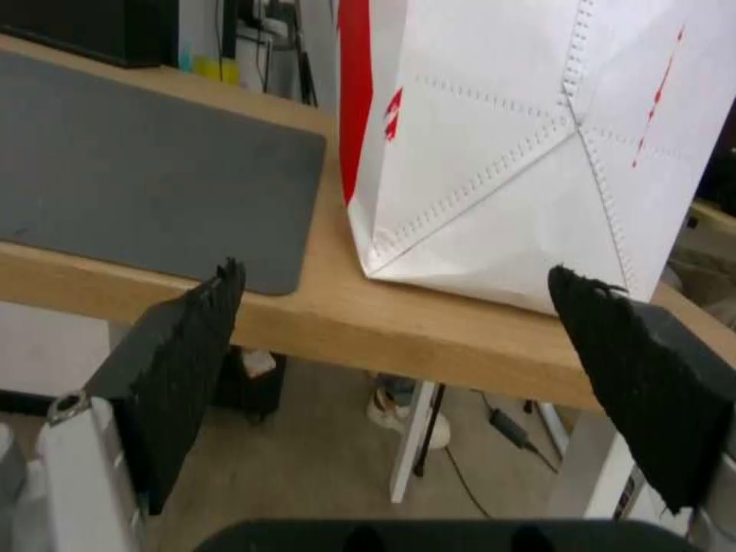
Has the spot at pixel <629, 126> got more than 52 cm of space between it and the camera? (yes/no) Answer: No
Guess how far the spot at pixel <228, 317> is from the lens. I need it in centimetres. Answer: About 11.4 cm
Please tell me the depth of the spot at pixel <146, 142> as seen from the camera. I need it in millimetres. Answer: About 336 mm
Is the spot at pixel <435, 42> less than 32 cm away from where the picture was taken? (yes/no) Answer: Yes
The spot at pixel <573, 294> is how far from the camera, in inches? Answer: About 4.5 in
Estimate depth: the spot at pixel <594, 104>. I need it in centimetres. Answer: About 20.1 cm
